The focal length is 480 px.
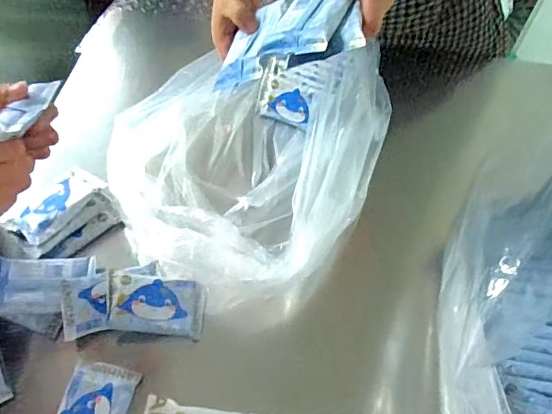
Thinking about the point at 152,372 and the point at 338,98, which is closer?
the point at 338,98

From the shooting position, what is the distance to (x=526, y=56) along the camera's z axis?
1683 mm

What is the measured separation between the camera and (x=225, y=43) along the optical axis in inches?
23.63

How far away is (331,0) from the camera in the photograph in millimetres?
506

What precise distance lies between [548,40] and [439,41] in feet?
2.800

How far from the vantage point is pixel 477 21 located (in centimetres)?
94.3

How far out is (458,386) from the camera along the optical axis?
0.497 metres

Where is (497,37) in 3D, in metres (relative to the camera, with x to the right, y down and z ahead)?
(0.464, -0.354, 0.991)

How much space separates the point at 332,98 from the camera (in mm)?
803

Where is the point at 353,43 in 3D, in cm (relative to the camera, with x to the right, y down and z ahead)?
(7.8, -16.5, 47.9)

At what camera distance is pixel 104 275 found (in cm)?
67.2

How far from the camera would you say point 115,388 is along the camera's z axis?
61.3 cm

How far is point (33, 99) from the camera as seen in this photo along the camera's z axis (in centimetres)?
38.9

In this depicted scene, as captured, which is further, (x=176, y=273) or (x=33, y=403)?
(x=33, y=403)

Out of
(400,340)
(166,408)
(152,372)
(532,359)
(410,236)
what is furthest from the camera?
(410,236)

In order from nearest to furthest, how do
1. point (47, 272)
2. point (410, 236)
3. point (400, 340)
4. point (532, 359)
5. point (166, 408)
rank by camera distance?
point (166, 408) < point (532, 359) < point (47, 272) < point (400, 340) < point (410, 236)

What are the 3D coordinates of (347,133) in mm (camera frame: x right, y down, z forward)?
(116, -120, 775)

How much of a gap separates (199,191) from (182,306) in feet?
0.644

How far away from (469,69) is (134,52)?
3.090 ft

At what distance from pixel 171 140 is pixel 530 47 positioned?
4.555 feet

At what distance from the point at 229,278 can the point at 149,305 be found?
0.401 feet

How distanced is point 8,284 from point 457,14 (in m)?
0.891

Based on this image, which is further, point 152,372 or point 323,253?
point 152,372
